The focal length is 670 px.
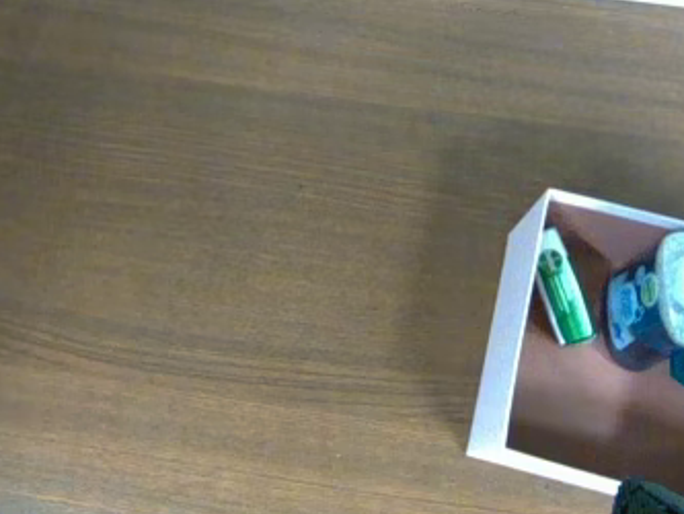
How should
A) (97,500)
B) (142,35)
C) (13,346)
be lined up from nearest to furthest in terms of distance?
(97,500) < (13,346) < (142,35)

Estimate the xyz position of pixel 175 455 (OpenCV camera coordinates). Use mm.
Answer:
(-129, 153, 502)

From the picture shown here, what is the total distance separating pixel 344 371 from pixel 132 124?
0.954ft

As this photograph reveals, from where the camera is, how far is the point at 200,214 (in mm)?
569

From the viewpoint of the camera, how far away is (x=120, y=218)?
22.23 inches

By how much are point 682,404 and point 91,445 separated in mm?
464

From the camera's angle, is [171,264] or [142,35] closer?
[171,264]

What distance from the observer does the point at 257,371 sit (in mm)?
526

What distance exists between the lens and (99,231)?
56.0 centimetres

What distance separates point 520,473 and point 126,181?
1.326ft

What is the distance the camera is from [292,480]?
50.0 cm

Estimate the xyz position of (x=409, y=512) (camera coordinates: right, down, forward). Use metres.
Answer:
(0.050, 0.193, 0.496)

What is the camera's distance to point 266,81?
24.22 inches

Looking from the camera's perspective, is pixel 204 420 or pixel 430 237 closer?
pixel 204 420

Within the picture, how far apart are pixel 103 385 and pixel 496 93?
425 millimetres

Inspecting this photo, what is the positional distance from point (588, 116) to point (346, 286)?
27.1cm

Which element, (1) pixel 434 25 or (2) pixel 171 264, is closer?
(2) pixel 171 264

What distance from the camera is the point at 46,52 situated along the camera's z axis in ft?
2.025

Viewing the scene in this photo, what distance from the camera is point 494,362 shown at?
0.507 meters

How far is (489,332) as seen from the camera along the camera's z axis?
0.543 metres

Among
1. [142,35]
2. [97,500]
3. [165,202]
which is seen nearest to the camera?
[97,500]

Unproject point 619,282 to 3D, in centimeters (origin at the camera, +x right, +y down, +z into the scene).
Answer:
(21.1, 2.0, 52.0)

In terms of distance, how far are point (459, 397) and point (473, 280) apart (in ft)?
0.322
